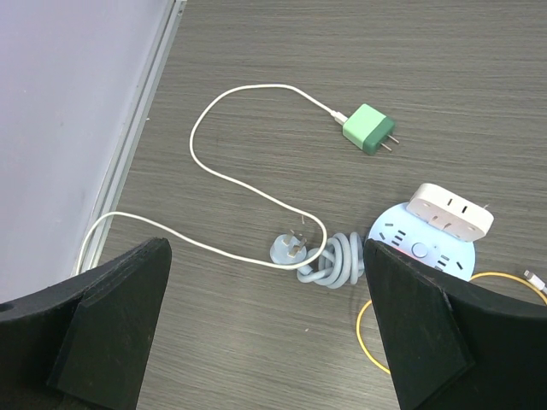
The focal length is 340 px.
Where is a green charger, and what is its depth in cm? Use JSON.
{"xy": [367, 130], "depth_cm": 37.0}
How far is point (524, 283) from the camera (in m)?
0.322
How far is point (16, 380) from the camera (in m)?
0.062
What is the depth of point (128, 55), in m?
0.506
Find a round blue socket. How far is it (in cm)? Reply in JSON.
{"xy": [423, 249], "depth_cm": 32.0}
